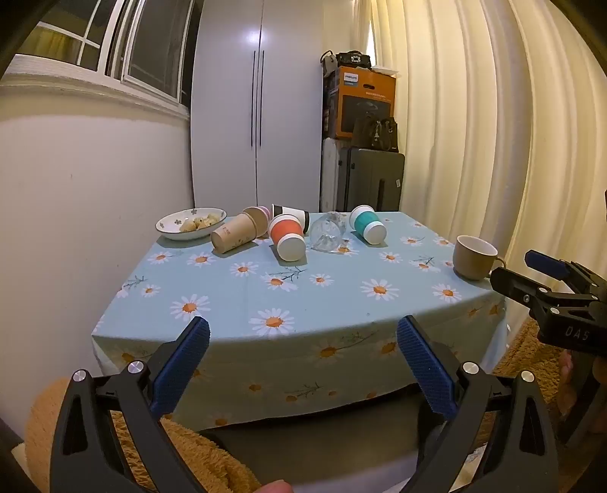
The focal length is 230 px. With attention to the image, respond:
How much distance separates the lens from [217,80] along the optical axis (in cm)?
131.3

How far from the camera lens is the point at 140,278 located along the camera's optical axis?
37.9 centimetres

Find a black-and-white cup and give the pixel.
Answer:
(298, 214)

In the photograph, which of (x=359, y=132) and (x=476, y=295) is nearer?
(x=476, y=295)

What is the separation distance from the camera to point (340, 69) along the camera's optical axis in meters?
1.200

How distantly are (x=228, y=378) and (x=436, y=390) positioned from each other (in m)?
0.314

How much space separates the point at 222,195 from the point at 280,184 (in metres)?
0.474

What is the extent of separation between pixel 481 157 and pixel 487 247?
732mm

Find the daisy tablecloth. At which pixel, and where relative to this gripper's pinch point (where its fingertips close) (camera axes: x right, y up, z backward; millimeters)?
[304,296], offset (1, -33, -234)

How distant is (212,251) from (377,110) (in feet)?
4.954

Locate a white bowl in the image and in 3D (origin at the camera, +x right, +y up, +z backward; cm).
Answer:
(191, 224), at (-29.3, 7.5, -55.7)

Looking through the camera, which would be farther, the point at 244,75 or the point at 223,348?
the point at 244,75

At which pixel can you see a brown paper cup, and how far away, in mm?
(234, 236), 479 mm

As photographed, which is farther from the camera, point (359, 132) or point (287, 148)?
point (287, 148)

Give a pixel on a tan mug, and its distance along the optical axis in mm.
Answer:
[474, 257], 370 mm

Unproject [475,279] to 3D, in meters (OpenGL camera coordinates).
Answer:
(0.358, -0.055, -0.391)

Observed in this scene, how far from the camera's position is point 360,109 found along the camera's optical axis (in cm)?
135.9

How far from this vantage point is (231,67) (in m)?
1.284

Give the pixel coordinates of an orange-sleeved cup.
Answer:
(286,236)

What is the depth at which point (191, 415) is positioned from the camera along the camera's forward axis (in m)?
0.318

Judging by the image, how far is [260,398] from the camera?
1.098 feet

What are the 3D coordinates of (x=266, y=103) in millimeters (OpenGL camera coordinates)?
(-279, 1116, -1479)

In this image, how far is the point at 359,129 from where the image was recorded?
51.68 inches
